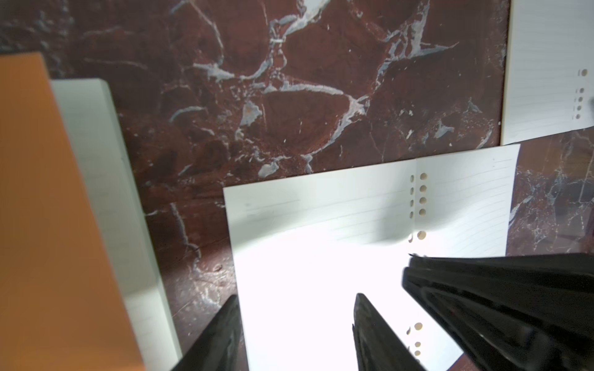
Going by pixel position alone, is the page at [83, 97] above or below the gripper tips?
Above
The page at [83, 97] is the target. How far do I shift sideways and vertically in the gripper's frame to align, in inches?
Left: 3.7 in and up: 3.1 in
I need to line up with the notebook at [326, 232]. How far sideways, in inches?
Right: 0.9 in
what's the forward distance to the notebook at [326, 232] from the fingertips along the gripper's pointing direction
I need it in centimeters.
Around 5.6 cm
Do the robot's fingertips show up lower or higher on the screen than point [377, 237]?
Lower
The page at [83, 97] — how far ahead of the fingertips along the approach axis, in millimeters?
Around 35 mm
